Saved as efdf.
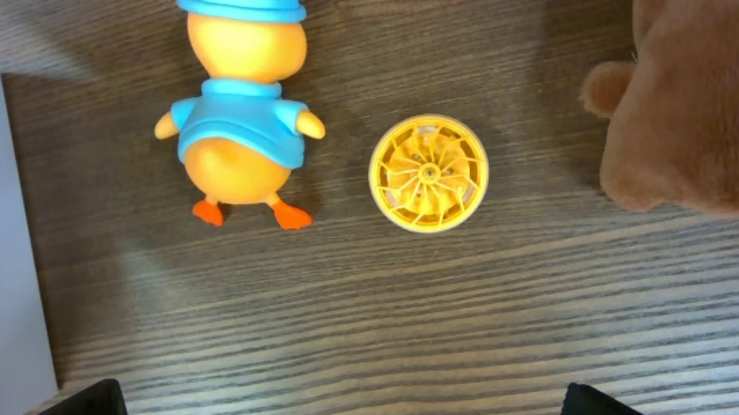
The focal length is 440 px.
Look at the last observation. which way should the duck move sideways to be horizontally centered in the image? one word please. right
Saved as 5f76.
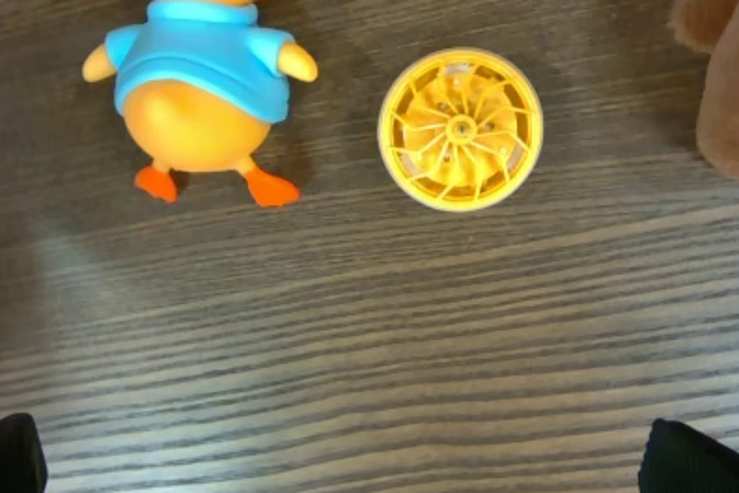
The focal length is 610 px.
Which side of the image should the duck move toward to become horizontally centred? right
